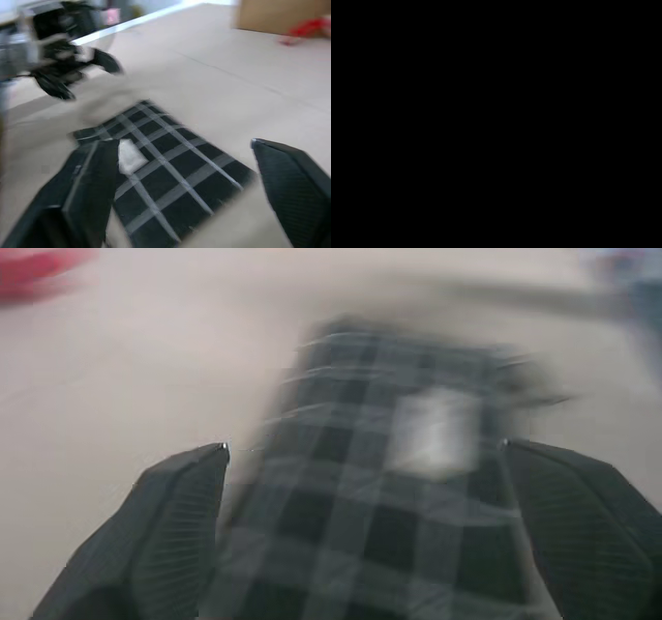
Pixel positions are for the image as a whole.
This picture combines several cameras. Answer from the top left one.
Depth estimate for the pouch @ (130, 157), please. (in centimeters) Roughly 24.8cm
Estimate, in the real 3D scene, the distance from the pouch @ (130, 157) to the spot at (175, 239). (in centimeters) Roughly 11.1cm
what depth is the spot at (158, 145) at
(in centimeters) Roughly 25.4cm
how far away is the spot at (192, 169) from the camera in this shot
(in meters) Roughly 0.215m
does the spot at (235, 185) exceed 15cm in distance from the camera Yep
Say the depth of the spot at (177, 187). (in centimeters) Roughly 20.2cm
